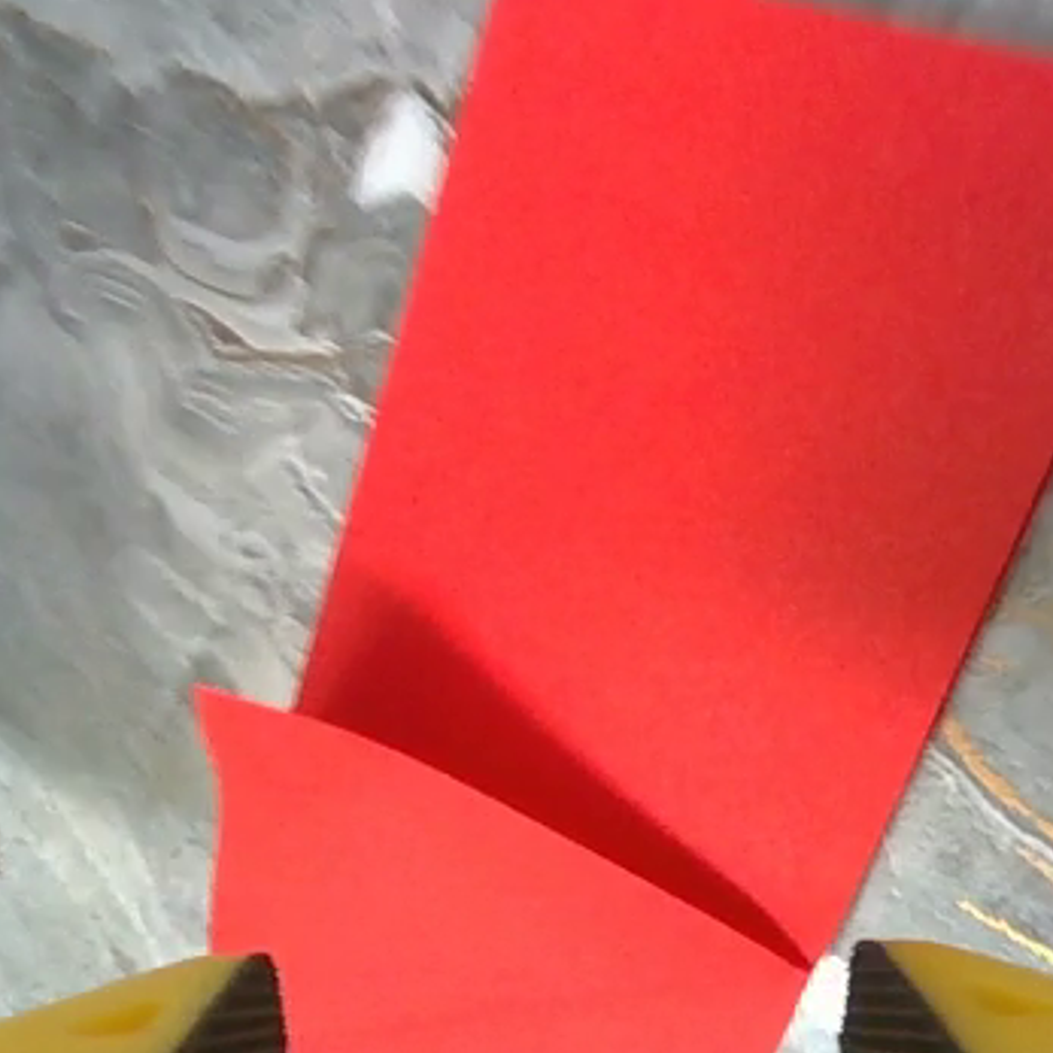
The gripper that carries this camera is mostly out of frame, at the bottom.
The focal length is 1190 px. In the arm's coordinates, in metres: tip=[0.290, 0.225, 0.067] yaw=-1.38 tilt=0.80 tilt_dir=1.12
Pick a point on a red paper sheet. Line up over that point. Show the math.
Red paper sheet: pixel (778, 274)
Spot straight below the gripper: (870, 857)
Offset right in the image ≈ -0.009 m
Offset up in the image ≈ 0.069 m
Image right, in the arm's axes = (cos(yaw), sin(yaw)) = (cos(-1.38), sin(-1.38)) = (0.190, -0.982)
Image up, in the arm's axes = (-sin(yaw), cos(yaw)) = (0.982, 0.190)
Move = offset right * image right + offset up * image up = -0.009 * (0.190, -0.982) + 0.069 * (0.982, 0.190) = (0.066, 0.022) m
Goal = tip + move = (0.290, 0.225) + (0.066, 0.022) = (0.356, 0.247) m
Distance to move = sqrt(0.066^2 + 0.022^2) = 0.070 m
Lined up to begin with (within 0.02 m)? 0.070 >= 0.02, so no
